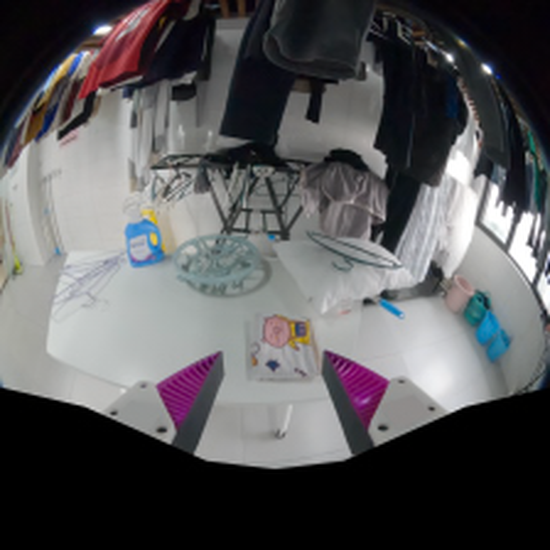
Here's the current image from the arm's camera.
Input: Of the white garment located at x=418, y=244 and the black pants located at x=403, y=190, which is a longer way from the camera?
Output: white garment
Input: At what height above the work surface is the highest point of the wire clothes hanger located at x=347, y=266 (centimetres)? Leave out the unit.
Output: 15.2
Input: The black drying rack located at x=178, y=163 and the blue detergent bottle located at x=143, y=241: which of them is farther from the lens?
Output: black drying rack
